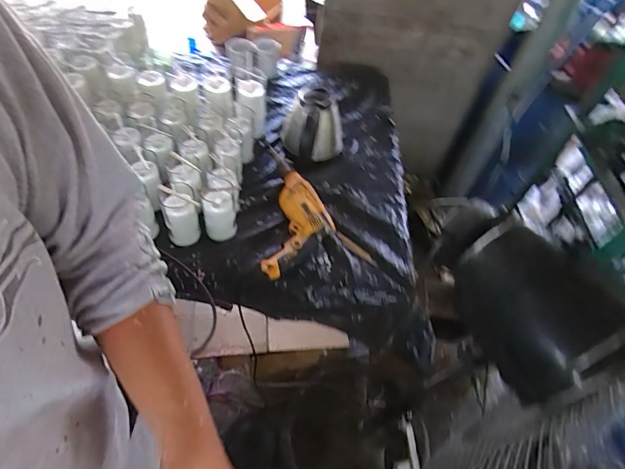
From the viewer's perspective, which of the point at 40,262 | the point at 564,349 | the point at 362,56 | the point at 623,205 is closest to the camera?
the point at 40,262

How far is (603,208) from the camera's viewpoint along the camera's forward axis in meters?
1.199

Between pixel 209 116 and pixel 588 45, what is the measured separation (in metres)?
1.203

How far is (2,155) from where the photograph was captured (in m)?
0.197

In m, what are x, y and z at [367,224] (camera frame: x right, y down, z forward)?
(0.127, -0.025, 0.928)

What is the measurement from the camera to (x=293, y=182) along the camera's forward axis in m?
0.880

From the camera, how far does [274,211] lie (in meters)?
0.896

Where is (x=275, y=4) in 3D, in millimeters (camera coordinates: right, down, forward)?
(-183, -1136, 1887)

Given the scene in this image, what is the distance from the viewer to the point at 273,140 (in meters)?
1.041

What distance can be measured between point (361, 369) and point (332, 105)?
2.827 feet

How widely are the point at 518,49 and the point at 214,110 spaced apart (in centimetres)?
108.2

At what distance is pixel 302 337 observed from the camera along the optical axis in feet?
3.904

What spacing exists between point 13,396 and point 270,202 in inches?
27.62

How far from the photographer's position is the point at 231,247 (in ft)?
2.689

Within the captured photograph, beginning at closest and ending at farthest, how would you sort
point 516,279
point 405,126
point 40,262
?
point 40,262
point 516,279
point 405,126

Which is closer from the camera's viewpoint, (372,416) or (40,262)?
(40,262)

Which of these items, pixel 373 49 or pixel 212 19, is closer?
pixel 373 49

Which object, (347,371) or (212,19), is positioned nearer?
(347,371)

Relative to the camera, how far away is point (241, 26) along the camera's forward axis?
1795 mm

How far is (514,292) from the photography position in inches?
16.45

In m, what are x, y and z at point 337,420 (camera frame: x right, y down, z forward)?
(0.075, 0.578, 1.262)

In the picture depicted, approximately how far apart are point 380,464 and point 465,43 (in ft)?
4.283

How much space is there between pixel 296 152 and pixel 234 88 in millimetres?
217
